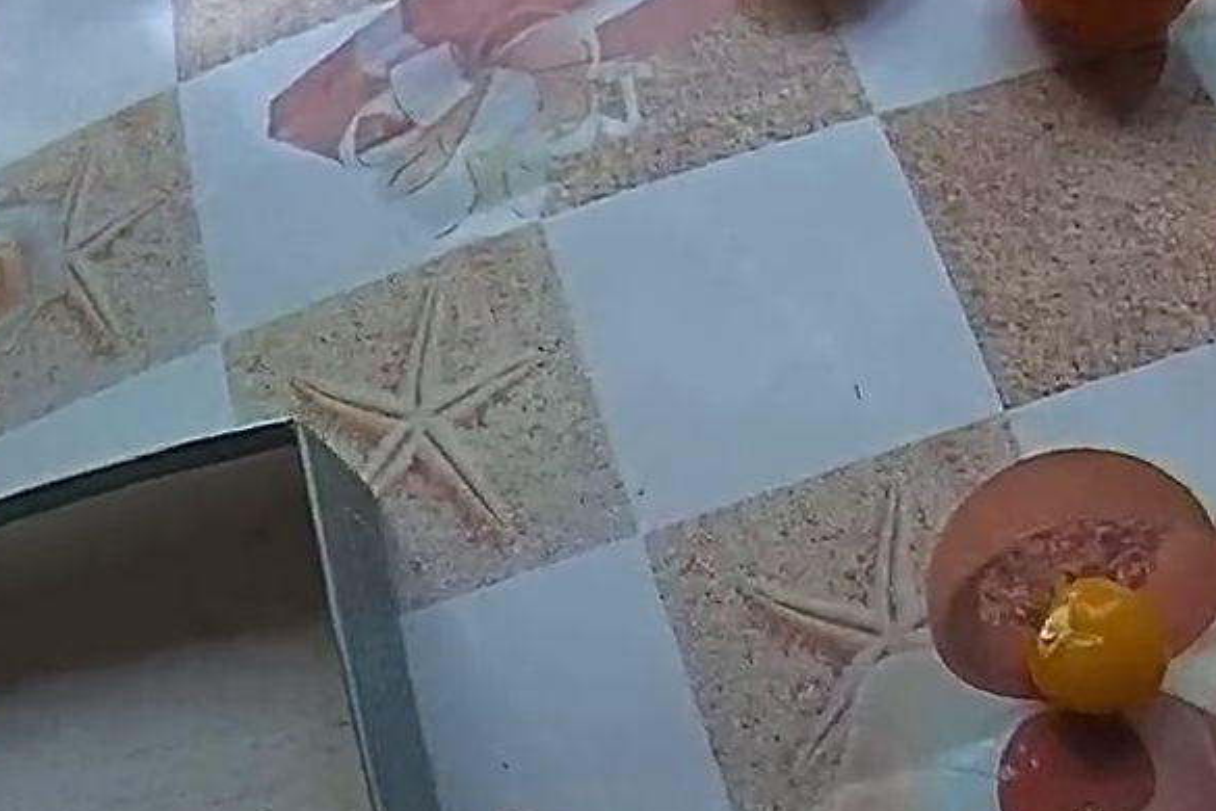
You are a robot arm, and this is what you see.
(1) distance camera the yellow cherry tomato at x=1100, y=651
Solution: ~20 centimeters
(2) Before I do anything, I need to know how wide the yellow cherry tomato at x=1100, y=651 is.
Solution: ~2 centimeters
